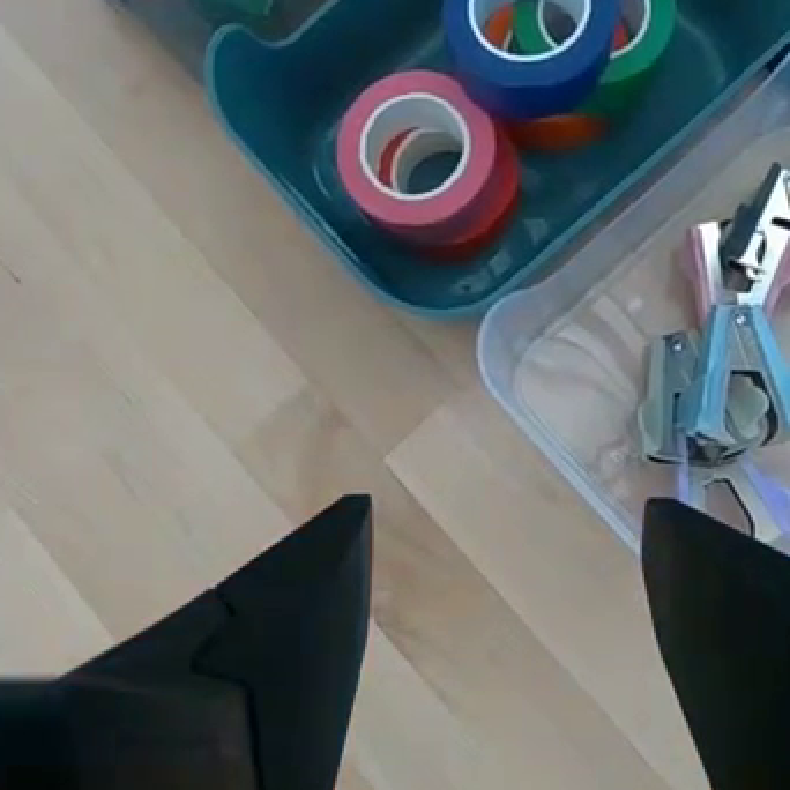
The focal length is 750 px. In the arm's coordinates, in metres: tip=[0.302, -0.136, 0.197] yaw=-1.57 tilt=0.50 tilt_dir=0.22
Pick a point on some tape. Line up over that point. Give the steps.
Tape: pixel (430, 158)
Spot straight below the gripper: (527, 510)
Offset right in the image ≈ -0.041 m
Offset up in the image ≈ 0.153 m
Image right, in the arm's axes = (cos(yaw), sin(yaw)) = (cos(-1.57), sin(-1.57)) = (0.001, -1.000)
Image up, in the arm's axes = (-sin(yaw), cos(yaw)) = (1.000, 0.001)
Move = offset right × image right + offset up × image up = -0.041 × (0.001, -1.000) + 0.153 × (1.000, 0.001) = (0.153, 0.041) m
New position = tip + move = (0.302, -0.136) + (0.153, 0.041) = (0.455, -0.095) m
Length of the move = √(0.153² + 0.041²) = 0.158 m
Lined up before the move (within 0.02 m)? 0.158 ≥ 0.02, so no
